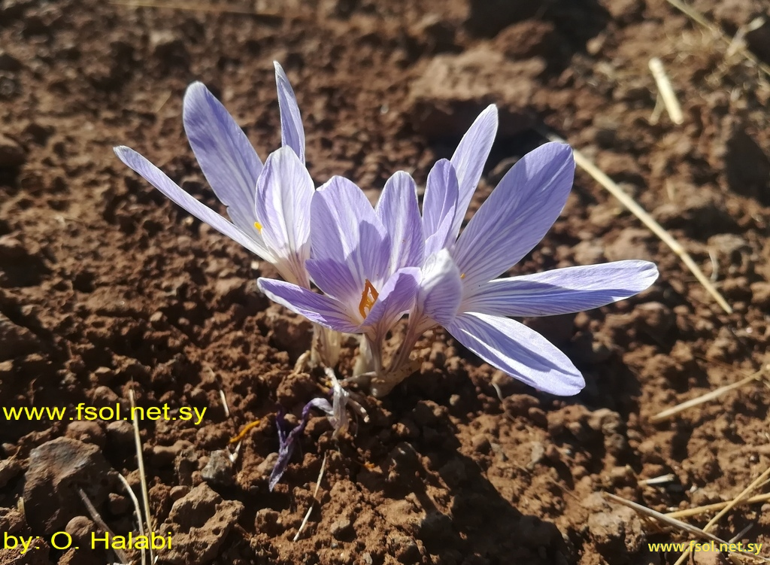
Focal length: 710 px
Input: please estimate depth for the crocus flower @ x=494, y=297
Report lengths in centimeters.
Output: 13.9 cm
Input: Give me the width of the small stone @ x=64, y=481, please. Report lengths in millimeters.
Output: 18 mm
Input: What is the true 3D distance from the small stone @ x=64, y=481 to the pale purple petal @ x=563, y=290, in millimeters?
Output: 106 mm
